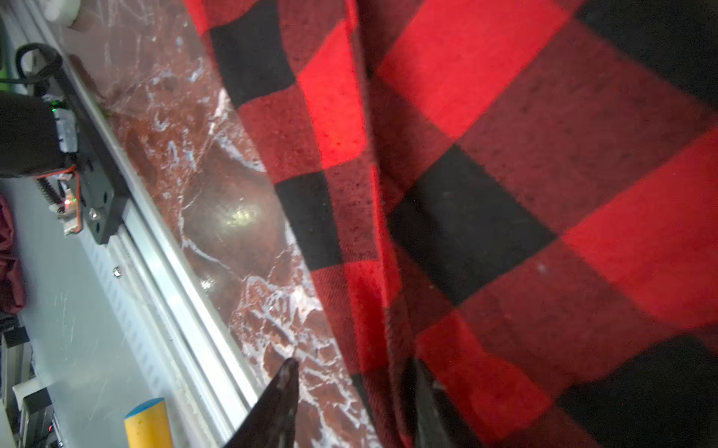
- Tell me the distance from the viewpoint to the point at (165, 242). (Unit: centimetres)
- Somewhere near 18.9 cm.
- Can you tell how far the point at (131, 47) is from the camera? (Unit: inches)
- 7.2 in from the camera.
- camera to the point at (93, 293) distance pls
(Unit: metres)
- About 0.269 m.
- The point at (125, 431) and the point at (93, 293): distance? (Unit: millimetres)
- They're about 142 mm apart.
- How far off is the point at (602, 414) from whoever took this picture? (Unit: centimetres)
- About 7.3 cm from the camera.
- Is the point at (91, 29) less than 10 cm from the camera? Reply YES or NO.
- NO
